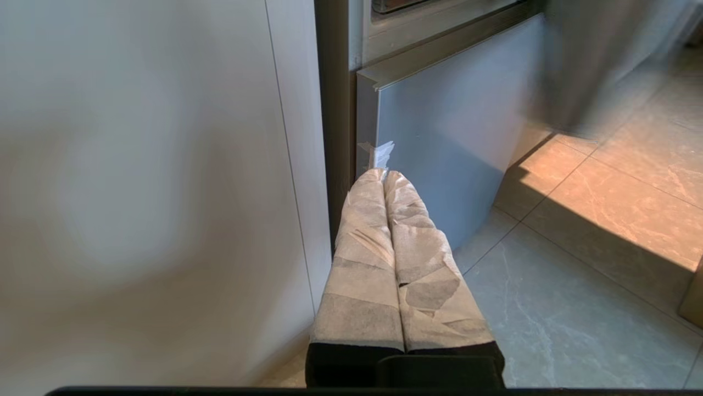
the cabinet located at column 137, row 192 or the floor located at column 576, row 274 nearer to camera
the cabinet
the point at column 201, row 352 or the point at column 687, row 150 nearer to camera
the point at column 201, row 352
the point at column 361, row 148 or the point at column 264, row 331 nearer to camera
the point at column 361, row 148
the point at column 671, row 176 or the point at column 361, row 66 nearer to camera
the point at column 361, row 66
please estimate depth for the point at column 409, row 29
Give it in inches.
22.0 inches
